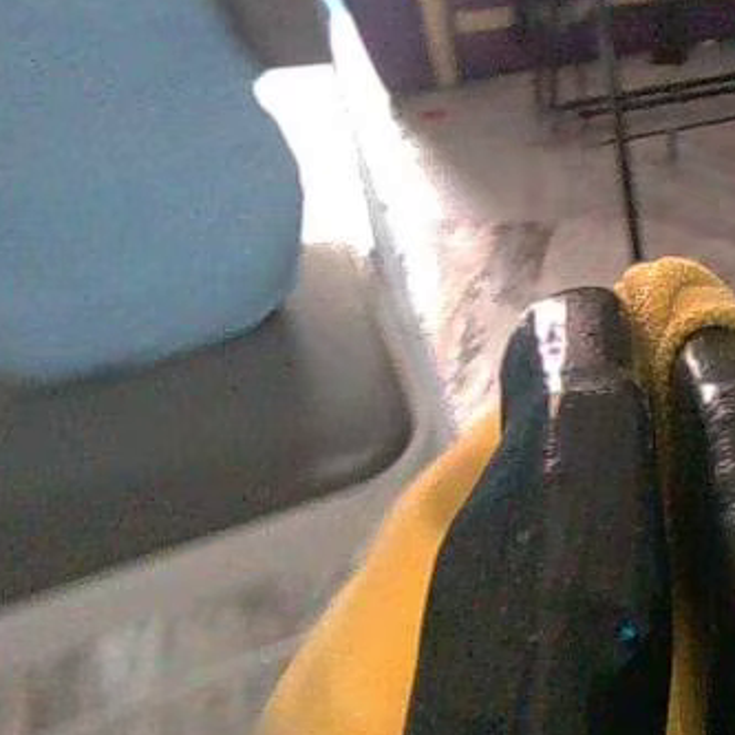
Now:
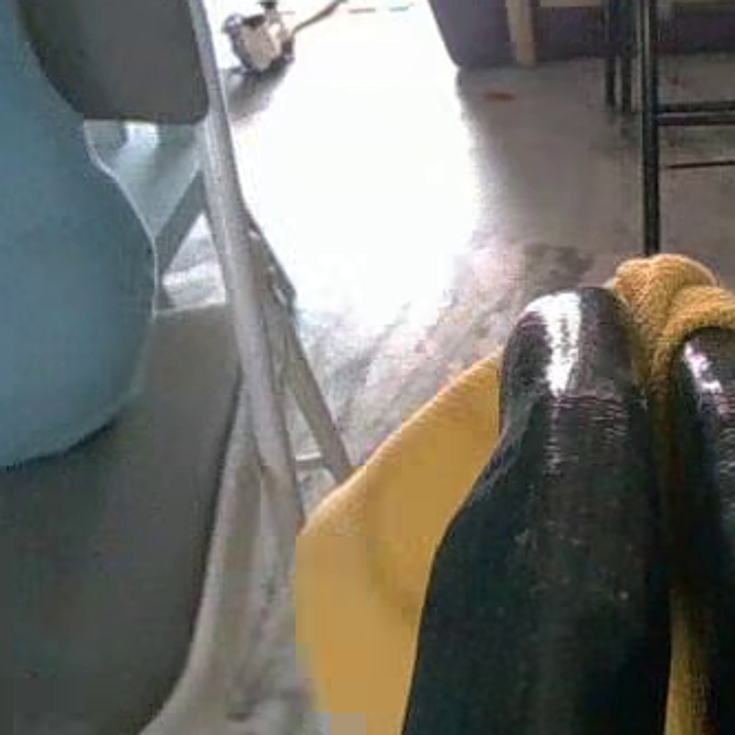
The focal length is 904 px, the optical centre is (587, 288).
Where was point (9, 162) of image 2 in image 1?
[220, 91]
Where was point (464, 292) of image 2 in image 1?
[449, 269]
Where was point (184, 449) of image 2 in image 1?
[348, 308]
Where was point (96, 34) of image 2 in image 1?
[252, 4]
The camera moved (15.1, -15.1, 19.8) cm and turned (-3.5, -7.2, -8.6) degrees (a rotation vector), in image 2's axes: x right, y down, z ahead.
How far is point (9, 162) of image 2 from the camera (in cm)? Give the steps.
In image 1: (220, 91)
Lens distortion: small
With the camera's turn undone = (220, 91) rotated by (3.5, 7.2, 8.6) degrees = (378, -2)
Shift in x = 378 - 9 = 369 px
Pixels from centre = 378 - 587 = -209 px
Depth = (focal length * move right - pixels from centre * move ahead) / shift = (904 * 15.1 - (-209) * 19.8) / 369 = (13650.4 - (-4138.2)) / 369 = 17788.6 / 369 = 48.2 cm
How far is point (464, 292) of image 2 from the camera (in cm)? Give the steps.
In image 1: (449, 269)
Lens distortion: small
With the camera's turn undone = (449, 269) rotated by (3.5, 7.2, 8.6) degrees = (571, 202)
Shift in x = 571 - 464 = 107 px
Pixels from centre = 571 - 587 = -16 px
Depth = (focal length * move right - pixels from centre * move ahead) / shift = (904 * 15.1 - (-16) * 19.8) / 107 = (13650.4 - (-316.8)) / 107 = 13967.2 / 107 = 130.5 cm
